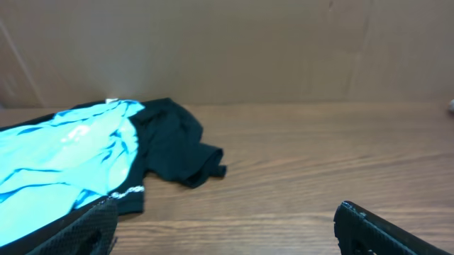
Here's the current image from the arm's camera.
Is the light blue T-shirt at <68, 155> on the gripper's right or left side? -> Left, I think.
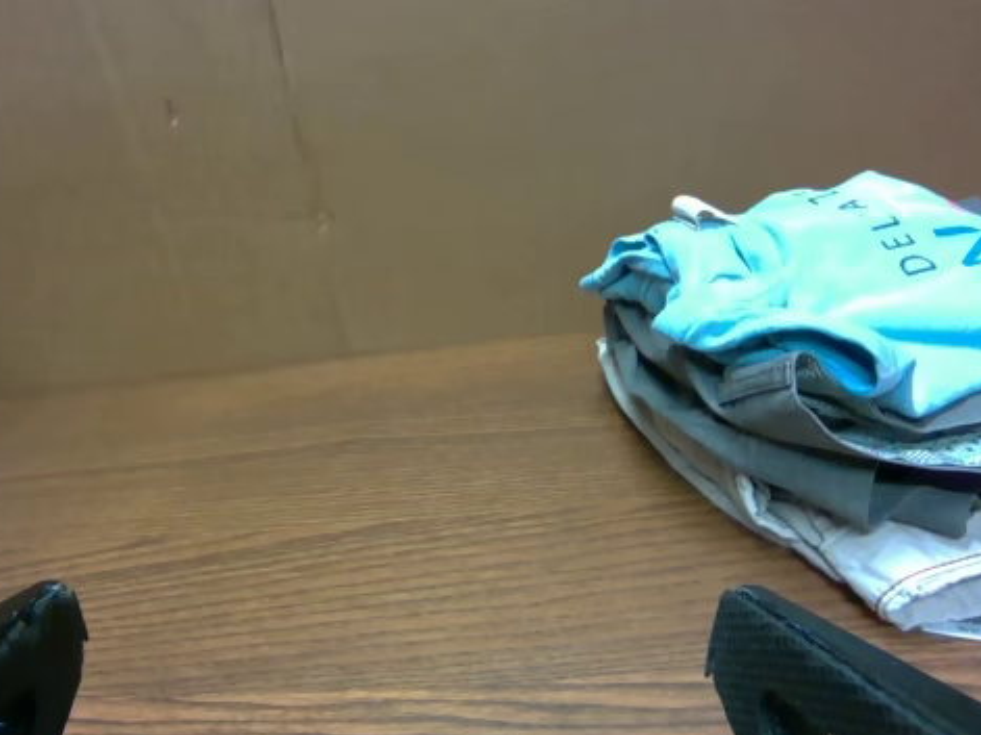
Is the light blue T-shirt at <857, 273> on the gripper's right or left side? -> Right, I think.
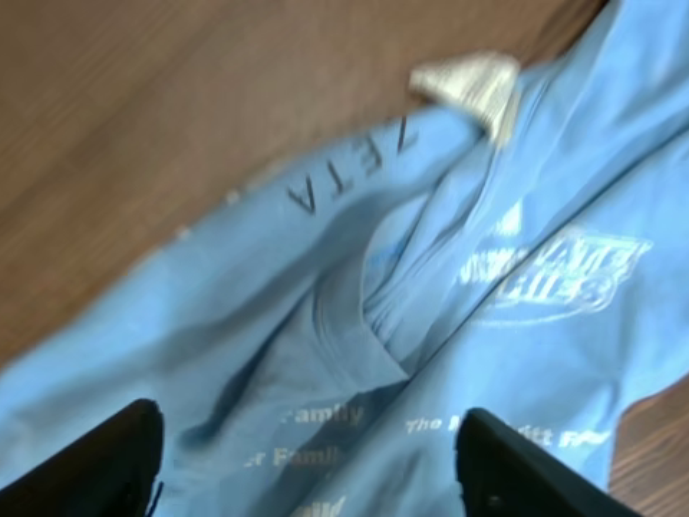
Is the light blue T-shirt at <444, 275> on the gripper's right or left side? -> Right, I think.
